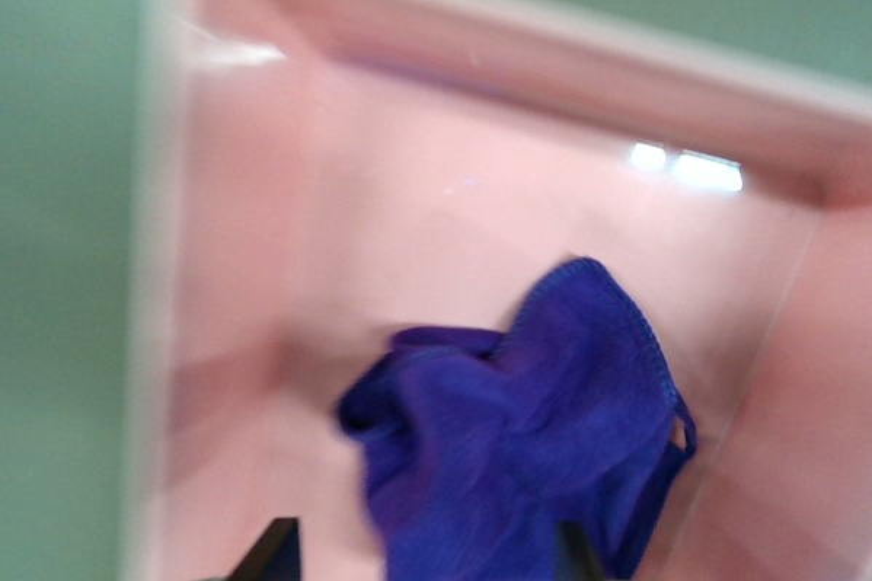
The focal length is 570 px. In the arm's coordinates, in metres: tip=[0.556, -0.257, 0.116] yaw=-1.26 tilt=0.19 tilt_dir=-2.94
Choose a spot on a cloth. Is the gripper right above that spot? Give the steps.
Cloth: at (497, 437)
Spot straight below the gripper: (444, 435)
Error right in the image ≈ 0.023 m
Error up in the image ≈ -0.008 m
Image right, in the arm's axes = (cos(yaw), sin(yaw)) = (cos(-1.26), sin(-1.26)) = (0.306, -0.952)
Image up, in the arm's axes = (-sin(yaw), cos(yaw)) = (0.952, 0.306)
Move = error right * image right + error up * image up = 0.023 * (0.306, -0.952) + (-0.008) * (0.952, 0.306) = (-0.001, -0.024) m
New position = tip + move = (0.556, -0.257) + (-0.001, -0.024) = (0.555, -0.281) m
Distance to move = sqrt((-0.001)^2 + (-0.024)^2) = 0.024 m
Lined up (within 0.02 m)? 0.024 >= 0.02, so no
